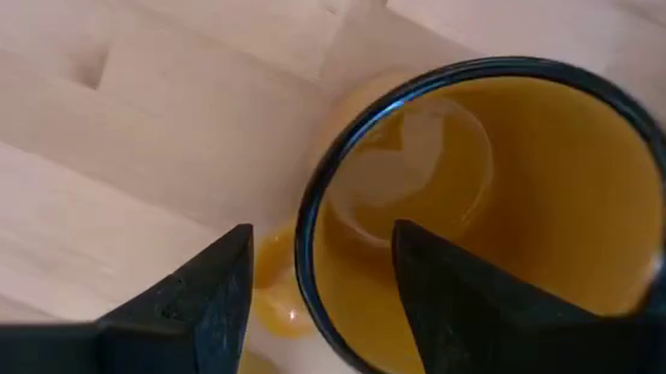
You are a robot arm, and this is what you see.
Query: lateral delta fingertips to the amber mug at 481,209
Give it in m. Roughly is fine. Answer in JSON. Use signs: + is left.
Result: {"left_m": -0.08}
